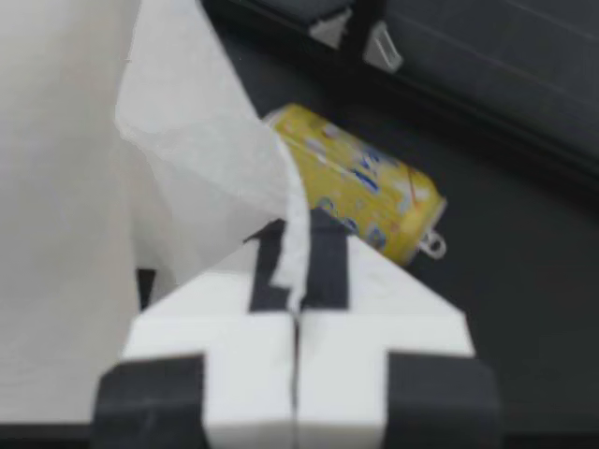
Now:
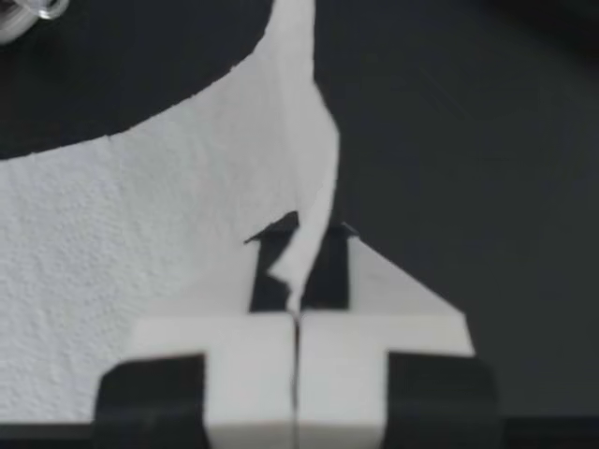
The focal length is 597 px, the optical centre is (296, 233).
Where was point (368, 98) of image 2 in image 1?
[590, 282]
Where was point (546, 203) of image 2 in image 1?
out of view
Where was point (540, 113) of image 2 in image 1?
out of view
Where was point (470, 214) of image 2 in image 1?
out of view
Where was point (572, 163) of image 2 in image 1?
out of view
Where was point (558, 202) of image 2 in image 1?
out of view
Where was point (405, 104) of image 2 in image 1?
out of view
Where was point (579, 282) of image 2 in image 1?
out of view
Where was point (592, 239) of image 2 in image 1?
out of view
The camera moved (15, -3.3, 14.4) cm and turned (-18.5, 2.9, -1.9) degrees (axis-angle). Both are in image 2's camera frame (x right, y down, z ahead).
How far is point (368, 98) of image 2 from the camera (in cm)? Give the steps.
In image 1: (590, 282)
Lens distortion: small
Without the rotation = (590, 282) rotated by (18.5, -2.9, 1.9) degrees = (561, 97)
Shift in x = 561 - 368 = 193 px
Pixels from centre = 561 - 296 = 265 px
Depth = (focal length · move right - pixels from centre · move ahead) / shift = (597 · 15 - 265 · 14.4) / 193 = (8955 - 3816) / 193 = 5139 / 193 = 26.6 cm
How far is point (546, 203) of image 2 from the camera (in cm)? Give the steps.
In image 1: out of view, so can't triangulate
Estimated depth ≈ 26.4 cm
